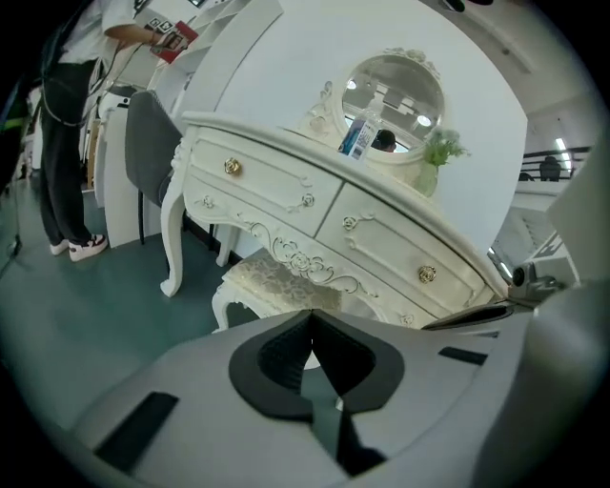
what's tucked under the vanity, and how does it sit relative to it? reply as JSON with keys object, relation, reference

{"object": "cushioned stool", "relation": "under", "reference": "vanity"}

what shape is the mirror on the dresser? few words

oval, nearly round

Does the camera see point x=321, y=139 at a greater distance than point x=366, y=267?

yes

which of point x=358, y=207 and the white stool near x=277, y=281 does the camera see from farther away

white stool near x=277, y=281

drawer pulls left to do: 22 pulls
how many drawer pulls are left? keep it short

22 pulls

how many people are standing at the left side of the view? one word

one

